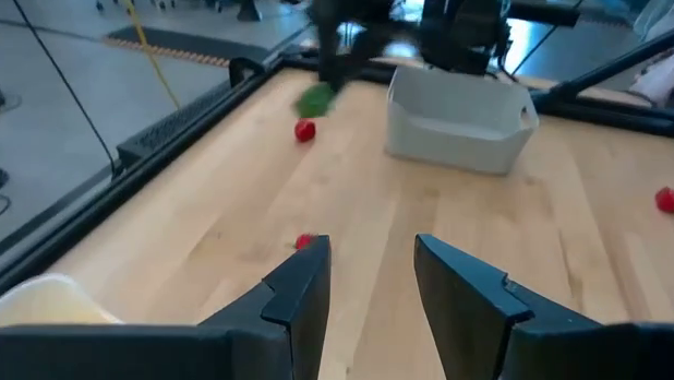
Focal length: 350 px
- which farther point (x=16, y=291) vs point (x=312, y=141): Point (x=312, y=141)
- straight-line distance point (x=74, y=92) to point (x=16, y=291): 2815 millimetres
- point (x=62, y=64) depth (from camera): 2741 millimetres
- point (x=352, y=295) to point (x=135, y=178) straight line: 293 millimetres
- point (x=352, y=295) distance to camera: 327 millimetres
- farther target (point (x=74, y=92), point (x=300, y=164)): Point (x=74, y=92)
